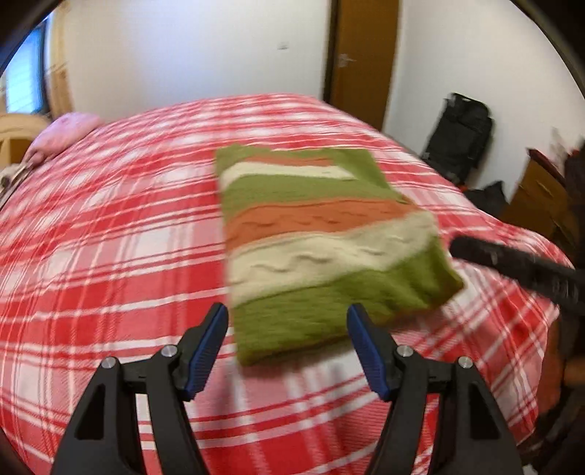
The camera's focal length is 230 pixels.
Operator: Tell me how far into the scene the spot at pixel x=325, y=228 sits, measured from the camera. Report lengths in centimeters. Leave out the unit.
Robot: 18.0
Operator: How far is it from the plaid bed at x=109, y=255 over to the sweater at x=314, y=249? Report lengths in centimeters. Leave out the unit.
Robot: 22.9
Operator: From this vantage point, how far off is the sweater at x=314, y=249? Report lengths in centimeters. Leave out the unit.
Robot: 16.2
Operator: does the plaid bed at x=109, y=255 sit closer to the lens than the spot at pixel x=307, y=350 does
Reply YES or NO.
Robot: NO
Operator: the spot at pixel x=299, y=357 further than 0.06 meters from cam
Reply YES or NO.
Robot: YES
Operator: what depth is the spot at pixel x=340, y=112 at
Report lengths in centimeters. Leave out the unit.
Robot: 73.2
